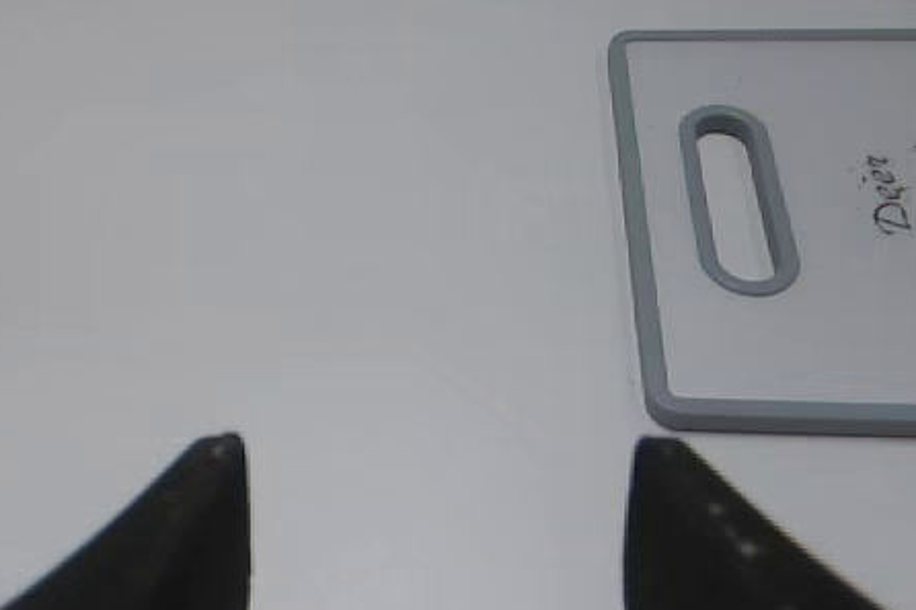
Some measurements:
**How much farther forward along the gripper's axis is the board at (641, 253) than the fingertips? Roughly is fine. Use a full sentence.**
The board at (641, 253) lies ahead of the gripper tips, along the gripper axis, by 0.30 meters.

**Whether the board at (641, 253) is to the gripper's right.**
yes

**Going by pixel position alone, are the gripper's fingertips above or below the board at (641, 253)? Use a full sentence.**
In the image, the gripper's fingertips are below the board at (641, 253).

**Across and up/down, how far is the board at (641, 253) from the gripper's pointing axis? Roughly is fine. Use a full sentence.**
The in-plane displacement from the gripper axis to the board at (641, 253) amounts to 0.09 meters to the right and 0.08 meters down.

